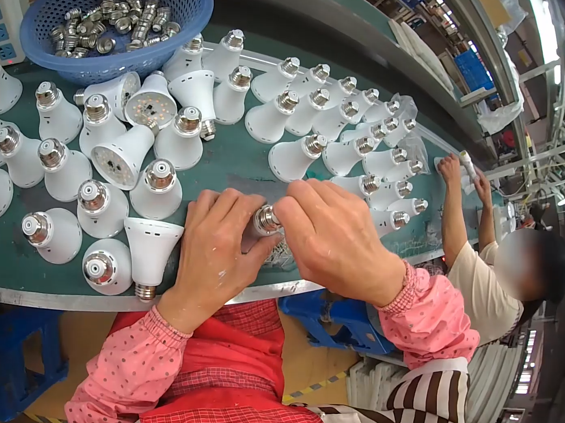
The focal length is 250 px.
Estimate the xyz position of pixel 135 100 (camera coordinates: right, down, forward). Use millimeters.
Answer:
(-171, -137, 239)

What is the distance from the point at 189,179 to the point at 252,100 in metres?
0.17

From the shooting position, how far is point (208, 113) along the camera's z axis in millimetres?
306

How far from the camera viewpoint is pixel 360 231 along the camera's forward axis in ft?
0.66

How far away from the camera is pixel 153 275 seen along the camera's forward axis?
9.02 inches

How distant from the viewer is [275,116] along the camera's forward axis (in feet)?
1.11

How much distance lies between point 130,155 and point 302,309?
0.97 metres

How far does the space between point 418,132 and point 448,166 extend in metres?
0.15

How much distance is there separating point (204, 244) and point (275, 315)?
0.33 m

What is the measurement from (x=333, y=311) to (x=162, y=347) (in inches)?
31.81

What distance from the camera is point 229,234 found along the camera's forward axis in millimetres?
224

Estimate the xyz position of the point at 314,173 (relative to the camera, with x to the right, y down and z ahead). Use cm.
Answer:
(5.4, -6.3, 41.0)

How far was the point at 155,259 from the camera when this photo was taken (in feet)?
0.73

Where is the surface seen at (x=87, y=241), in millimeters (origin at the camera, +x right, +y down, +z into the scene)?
(-222, 34, 220)

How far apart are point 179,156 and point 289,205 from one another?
16.1 centimetres

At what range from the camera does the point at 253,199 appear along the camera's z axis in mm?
252

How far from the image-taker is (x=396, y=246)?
51.1 centimetres

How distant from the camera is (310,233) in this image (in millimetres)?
193
